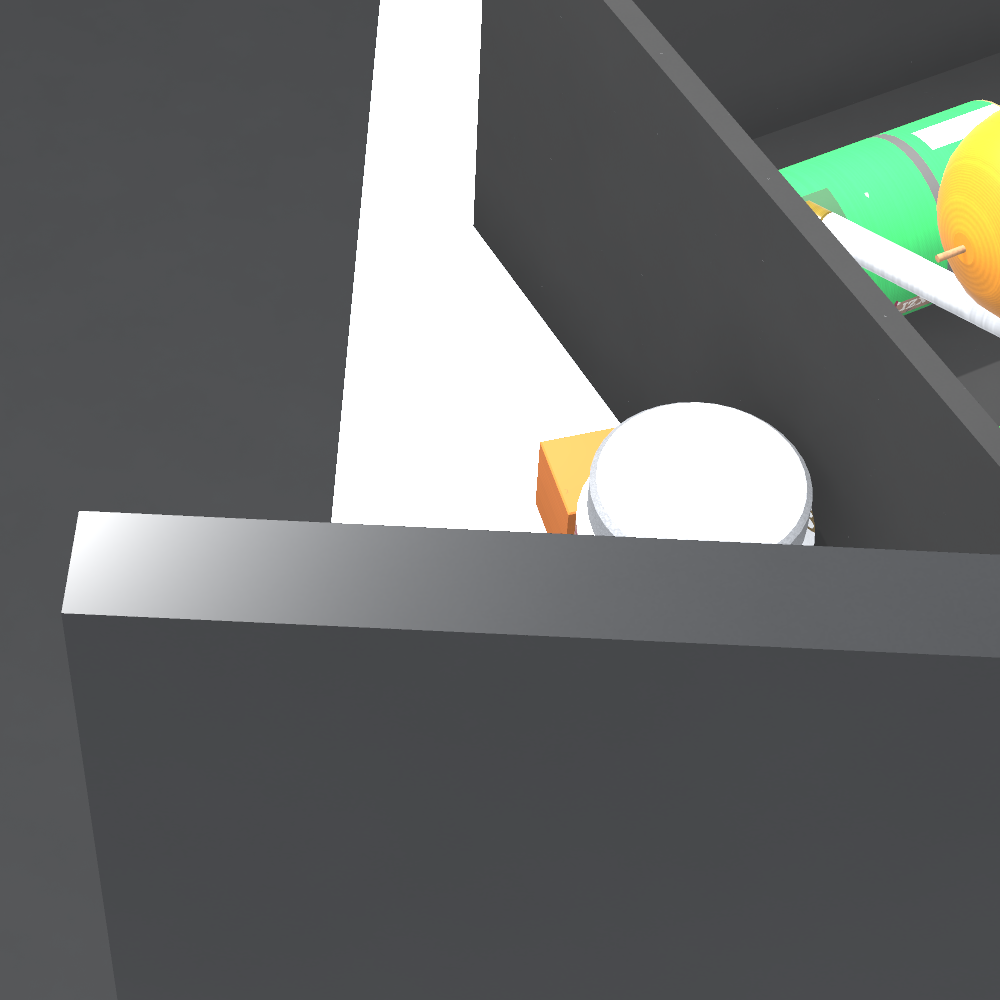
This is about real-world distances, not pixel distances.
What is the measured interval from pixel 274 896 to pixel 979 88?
2.352 feet

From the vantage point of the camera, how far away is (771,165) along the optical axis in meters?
0.818

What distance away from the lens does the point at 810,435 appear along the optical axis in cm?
84.1

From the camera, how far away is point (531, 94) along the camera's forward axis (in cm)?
94.4

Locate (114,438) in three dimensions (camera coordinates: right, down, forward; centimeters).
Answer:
(-29.4, -4.7, 204.7)

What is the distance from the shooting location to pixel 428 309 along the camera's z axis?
100.9cm

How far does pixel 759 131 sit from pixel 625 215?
0.594ft

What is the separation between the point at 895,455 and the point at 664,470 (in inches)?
3.03

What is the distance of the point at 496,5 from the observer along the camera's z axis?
0.944m

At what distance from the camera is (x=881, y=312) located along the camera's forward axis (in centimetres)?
77.9

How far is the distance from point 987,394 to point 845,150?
4.08 inches

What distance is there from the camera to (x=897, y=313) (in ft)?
2.557

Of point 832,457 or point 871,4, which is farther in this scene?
point 871,4

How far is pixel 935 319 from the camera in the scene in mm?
1011

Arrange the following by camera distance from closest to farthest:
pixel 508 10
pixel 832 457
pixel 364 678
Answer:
pixel 364 678, pixel 832 457, pixel 508 10

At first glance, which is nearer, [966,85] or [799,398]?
[799,398]

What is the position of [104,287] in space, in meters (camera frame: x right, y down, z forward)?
(-0.317, -0.170, 2.149)

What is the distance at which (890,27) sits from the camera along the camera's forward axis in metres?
1.065

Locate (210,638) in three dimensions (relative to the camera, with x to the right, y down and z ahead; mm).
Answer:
(-44, 21, 406)

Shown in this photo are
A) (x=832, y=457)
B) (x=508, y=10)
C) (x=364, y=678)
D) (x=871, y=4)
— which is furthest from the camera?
(x=871, y=4)

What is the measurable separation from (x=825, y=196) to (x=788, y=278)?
0.148m

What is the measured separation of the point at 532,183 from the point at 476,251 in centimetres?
6.5
